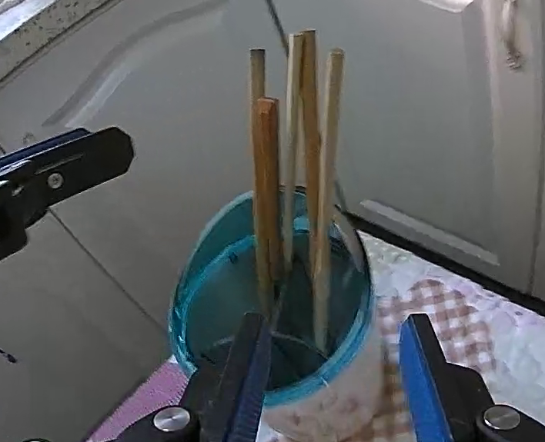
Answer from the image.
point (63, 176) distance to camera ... 152 mm
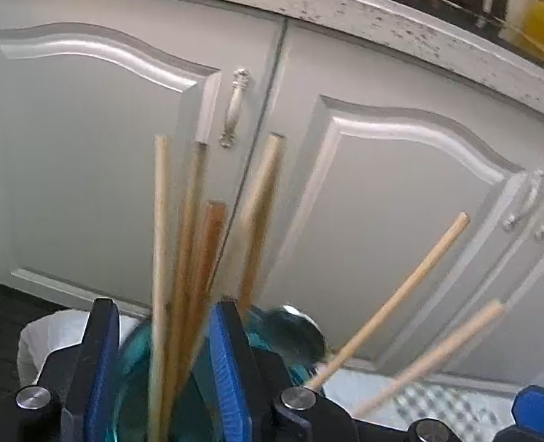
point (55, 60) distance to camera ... 504 mm
